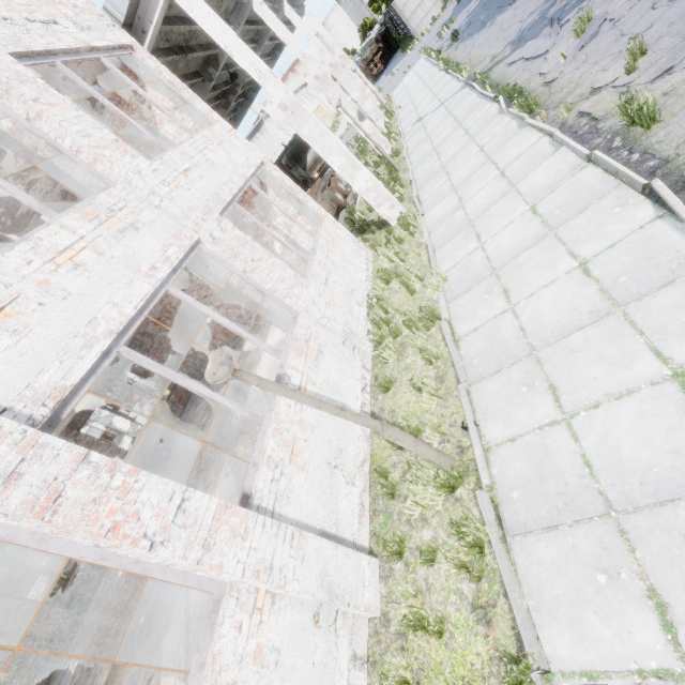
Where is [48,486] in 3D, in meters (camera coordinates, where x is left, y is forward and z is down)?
(2.34, 2.73, 1.15)

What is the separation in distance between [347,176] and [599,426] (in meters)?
9.00

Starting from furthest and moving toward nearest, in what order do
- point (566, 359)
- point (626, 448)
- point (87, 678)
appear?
point (87, 678) → point (566, 359) → point (626, 448)

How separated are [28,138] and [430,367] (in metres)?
7.00

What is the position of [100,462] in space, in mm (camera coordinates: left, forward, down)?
(2150, 3037, 1068)

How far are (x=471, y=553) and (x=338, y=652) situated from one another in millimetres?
1830

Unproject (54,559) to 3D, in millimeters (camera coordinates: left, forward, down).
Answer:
(19041, 22609, 14307)

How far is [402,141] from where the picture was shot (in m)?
15.2

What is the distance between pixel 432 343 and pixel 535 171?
3.87 meters

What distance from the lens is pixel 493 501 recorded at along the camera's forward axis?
12.5 feet

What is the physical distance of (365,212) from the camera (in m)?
14.2

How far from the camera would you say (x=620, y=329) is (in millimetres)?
3768

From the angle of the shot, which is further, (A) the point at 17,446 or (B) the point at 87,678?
(B) the point at 87,678

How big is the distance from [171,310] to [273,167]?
22.4 feet

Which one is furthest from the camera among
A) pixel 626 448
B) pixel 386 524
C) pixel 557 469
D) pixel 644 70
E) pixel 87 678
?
pixel 87 678

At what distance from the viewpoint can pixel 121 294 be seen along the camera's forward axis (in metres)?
4.26

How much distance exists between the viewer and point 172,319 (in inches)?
520

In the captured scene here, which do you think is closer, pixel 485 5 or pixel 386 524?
pixel 386 524

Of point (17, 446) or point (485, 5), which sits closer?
point (17, 446)

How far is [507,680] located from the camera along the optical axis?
9.55ft

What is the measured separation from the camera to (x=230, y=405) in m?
4.62

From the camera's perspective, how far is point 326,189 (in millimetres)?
16000

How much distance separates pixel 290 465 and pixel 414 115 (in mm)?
18301
